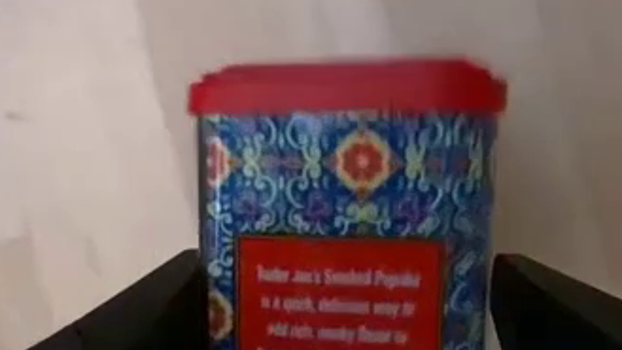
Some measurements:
how far away is pixel <57, 133> from the camera in this shot
In millimetres, please. Digits only.
=> 162
Give me the depth of pixel <621, 133>. In millimetres, please. Digits only.
=> 138
How far does the camera sit from pixel <293, 48> in millimetres? Digits only.
=> 150
Identify the one closer to the camera: pixel <609, 349> or pixel <348, 44>.
=> pixel <609, 349>
